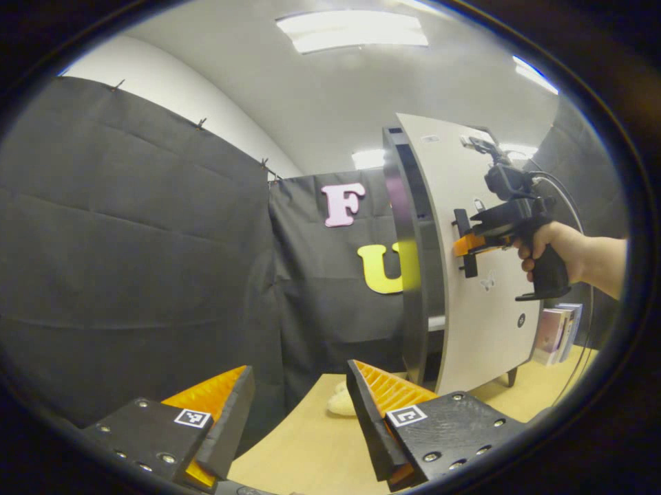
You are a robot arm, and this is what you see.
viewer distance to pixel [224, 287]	36.6 in
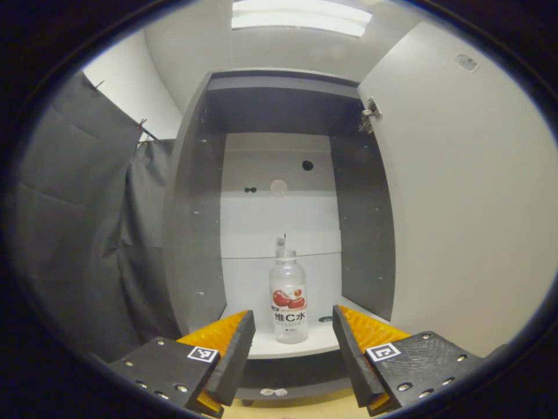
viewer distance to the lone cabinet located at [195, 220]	13.2 in
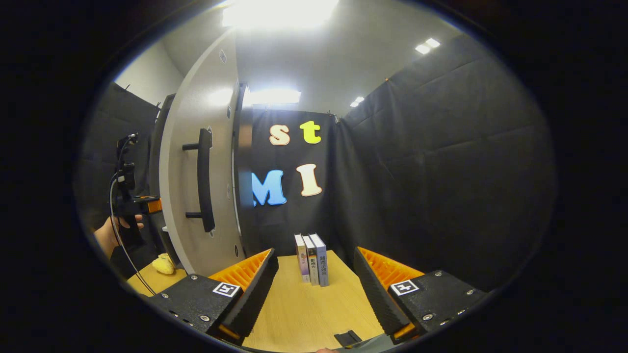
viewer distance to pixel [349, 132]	15.7 in
